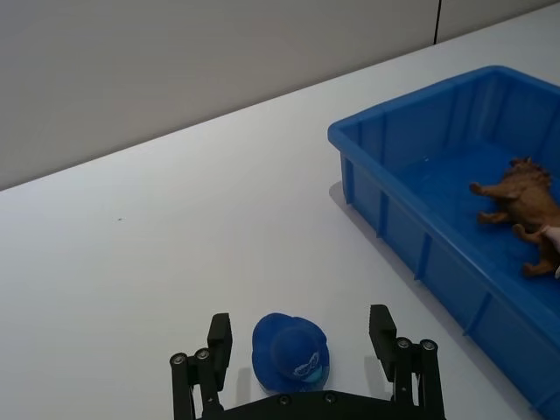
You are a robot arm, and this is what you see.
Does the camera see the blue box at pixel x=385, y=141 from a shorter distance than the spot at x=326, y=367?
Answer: no
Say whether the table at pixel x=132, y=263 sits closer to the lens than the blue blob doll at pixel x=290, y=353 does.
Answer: no
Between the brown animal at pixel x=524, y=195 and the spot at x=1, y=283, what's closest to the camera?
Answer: The brown animal at pixel x=524, y=195, I think.
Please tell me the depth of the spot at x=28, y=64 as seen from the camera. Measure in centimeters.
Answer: It's roughly 34.2 centimeters from the lens.
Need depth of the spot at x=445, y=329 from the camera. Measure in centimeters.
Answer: The spot at x=445, y=329 sits about 21.6 centimeters away.
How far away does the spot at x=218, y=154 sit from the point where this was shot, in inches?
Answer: Close to 15.2 inches.
